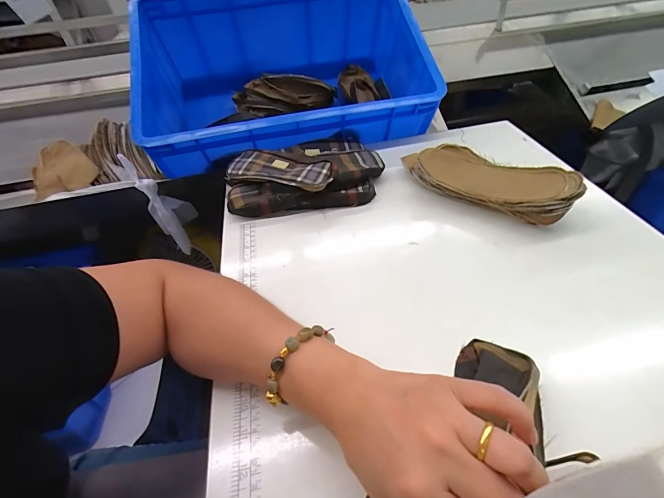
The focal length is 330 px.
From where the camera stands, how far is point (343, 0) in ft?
2.245

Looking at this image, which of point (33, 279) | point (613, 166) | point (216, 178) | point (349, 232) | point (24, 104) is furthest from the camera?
point (613, 166)

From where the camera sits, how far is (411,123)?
60.3 cm

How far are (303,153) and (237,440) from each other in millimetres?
399

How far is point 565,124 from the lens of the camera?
67.63 inches

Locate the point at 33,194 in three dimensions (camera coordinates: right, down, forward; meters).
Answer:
(-0.605, -0.110, 0.665)

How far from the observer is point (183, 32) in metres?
0.727

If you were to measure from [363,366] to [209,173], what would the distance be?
0.486 meters

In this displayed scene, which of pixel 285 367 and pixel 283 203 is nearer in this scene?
pixel 285 367

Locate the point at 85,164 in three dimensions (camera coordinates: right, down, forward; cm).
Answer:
(-47.8, -16.4, 63.7)

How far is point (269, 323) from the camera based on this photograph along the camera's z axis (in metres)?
0.285

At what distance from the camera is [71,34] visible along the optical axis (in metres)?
1.037

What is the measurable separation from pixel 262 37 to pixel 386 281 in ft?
2.220

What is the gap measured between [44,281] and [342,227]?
0.314 meters

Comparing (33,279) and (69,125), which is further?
(69,125)

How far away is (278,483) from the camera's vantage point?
0.828 feet

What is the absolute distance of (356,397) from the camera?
22.3cm

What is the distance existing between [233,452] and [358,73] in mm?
798

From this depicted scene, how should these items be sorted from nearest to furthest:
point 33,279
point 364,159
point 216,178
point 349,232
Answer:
1. point 33,279
2. point 349,232
3. point 364,159
4. point 216,178

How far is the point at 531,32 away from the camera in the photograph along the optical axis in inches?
34.37

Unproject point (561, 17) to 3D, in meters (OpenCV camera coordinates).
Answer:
(0.628, -0.634, 0.899)

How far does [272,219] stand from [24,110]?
0.744 metres

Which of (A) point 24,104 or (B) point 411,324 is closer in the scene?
(B) point 411,324
